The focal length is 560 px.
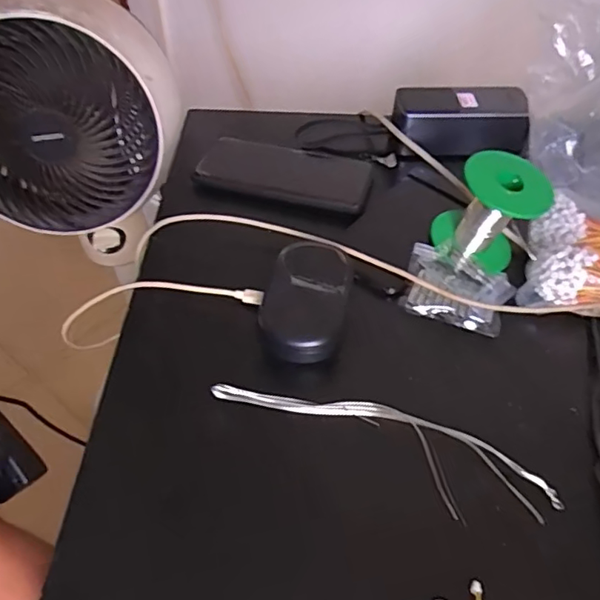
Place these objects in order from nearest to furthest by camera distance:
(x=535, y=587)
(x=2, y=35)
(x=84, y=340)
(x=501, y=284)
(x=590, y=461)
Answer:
(x=535, y=587) → (x=590, y=461) → (x=501, y=284) → (x=2, y=35) → (x=84, y=340)

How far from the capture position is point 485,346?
41.4 centimetres

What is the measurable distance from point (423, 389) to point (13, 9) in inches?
18.71

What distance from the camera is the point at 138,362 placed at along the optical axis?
1.321 ft

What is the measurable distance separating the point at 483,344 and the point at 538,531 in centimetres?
13.5

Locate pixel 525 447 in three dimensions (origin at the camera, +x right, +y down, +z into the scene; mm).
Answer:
(147, 96, 367)

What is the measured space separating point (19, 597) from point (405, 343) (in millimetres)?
296

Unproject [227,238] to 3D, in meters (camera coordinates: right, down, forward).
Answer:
(-0.062, -0.052, 0.480)

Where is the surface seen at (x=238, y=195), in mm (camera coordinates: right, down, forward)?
(-56, -95, 514)

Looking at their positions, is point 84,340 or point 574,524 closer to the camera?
point 574,524

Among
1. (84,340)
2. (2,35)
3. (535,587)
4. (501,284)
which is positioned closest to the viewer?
(535,587)

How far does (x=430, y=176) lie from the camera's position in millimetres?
533

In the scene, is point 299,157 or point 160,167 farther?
point 160,167

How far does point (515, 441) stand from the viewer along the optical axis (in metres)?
0.372

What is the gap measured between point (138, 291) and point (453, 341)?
242 mm

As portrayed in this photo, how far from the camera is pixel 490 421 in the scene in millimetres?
382

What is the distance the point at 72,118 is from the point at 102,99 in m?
0.035

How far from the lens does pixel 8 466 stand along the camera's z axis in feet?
1.213

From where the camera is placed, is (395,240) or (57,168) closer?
(395,240)

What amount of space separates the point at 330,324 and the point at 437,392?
0.089 meters

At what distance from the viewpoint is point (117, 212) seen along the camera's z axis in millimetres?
628

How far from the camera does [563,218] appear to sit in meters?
0.435

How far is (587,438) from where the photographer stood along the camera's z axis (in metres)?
0.365
